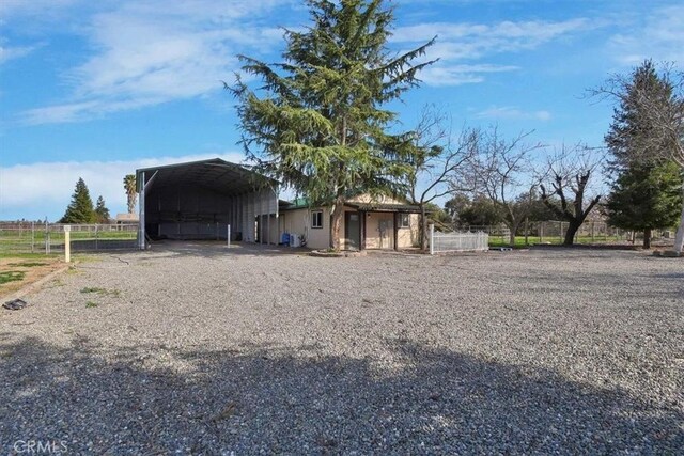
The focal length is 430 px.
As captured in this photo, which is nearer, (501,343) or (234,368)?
(234,368)

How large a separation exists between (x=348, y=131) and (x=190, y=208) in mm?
25587

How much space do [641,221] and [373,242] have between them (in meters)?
15.2

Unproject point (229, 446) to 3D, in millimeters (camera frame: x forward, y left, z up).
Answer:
(2834, 736, -1430)

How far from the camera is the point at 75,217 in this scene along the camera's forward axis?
59.4 m

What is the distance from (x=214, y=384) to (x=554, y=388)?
9.84 ft

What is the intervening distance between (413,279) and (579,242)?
91.3 ft

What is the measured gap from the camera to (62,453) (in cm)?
274

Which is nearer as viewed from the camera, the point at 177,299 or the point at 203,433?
the point at 203,433

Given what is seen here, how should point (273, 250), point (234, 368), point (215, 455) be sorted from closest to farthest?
point (215, 455)
point (234, 368)
point (273, 250)

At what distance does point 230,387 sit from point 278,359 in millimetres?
846

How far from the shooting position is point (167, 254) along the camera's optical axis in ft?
67.8

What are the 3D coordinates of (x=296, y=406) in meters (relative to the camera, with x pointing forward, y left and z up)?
(3.45, 0.36, -1.42)

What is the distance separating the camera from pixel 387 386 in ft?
12.7

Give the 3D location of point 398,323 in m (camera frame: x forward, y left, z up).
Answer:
(6.32, -0.82, -1.39)

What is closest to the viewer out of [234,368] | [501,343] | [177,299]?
[234,368]

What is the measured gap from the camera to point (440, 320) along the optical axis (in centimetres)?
646

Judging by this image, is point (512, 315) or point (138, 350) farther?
point (512, 315)

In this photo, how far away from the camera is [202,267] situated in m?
14.8

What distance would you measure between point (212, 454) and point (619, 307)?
7.34 meters

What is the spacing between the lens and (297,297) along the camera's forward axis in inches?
340

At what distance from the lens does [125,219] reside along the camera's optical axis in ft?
213

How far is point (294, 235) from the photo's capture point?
28078 mm
